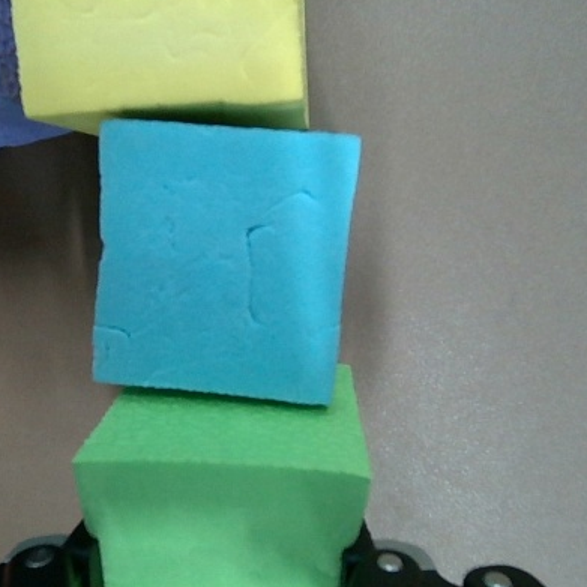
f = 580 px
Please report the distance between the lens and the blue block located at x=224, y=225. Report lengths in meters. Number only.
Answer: 0.130
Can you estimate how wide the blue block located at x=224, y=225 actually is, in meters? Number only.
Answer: 0.055
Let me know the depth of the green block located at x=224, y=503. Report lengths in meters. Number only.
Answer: 0.122
